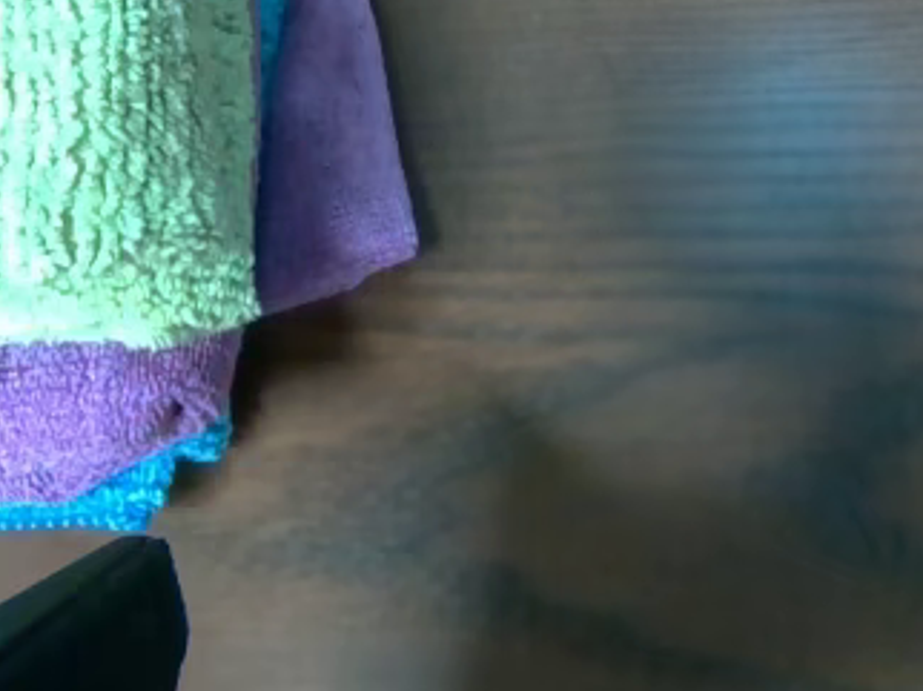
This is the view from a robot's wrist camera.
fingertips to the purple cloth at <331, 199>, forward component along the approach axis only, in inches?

About 4 in.

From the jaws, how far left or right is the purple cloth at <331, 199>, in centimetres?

5 cm left.

